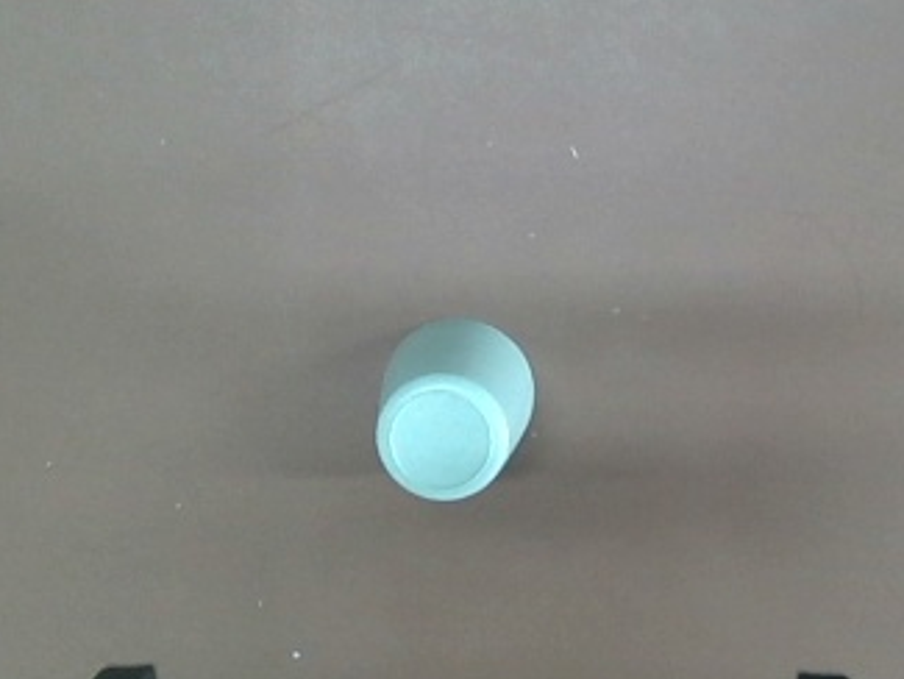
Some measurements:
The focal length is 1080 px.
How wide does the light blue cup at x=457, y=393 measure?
6.3 centimeters
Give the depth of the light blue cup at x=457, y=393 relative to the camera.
45.2 centimeters
